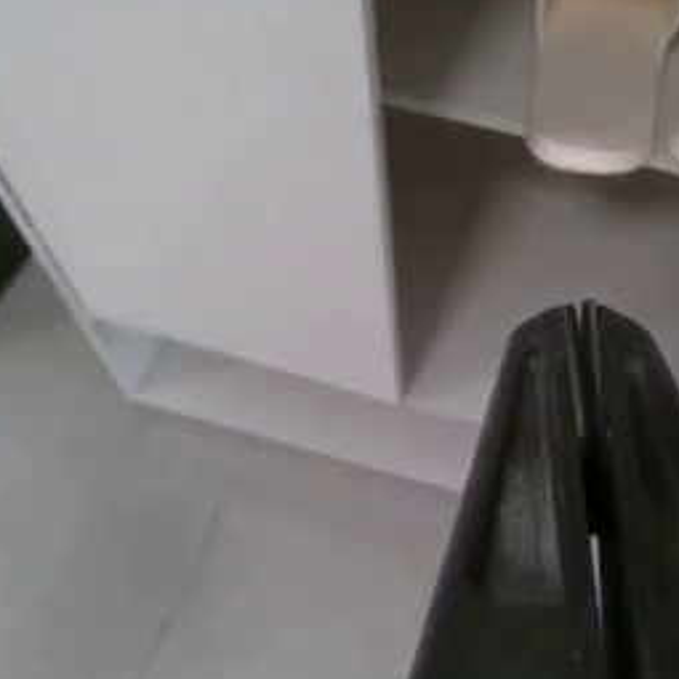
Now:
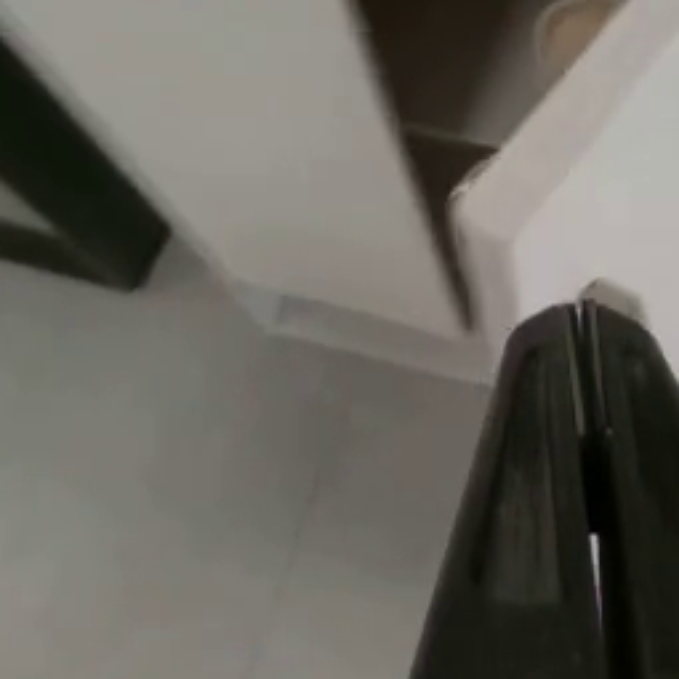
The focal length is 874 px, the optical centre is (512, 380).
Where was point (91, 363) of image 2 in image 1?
out of view
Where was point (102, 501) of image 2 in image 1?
out of view
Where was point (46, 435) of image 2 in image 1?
out of view
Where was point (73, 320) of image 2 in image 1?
out of view
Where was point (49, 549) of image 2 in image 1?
out of view
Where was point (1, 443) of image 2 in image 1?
out of view
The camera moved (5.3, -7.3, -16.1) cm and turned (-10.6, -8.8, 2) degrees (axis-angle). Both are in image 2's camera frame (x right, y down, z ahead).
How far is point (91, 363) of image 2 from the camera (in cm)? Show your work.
Match in image 1: out of view, so can't triangulate
Depth ≈ 102.7 cm
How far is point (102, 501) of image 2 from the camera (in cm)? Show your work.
Match in image 1: out of view, so can't triangulate
Depth ≈ 97.0 cm
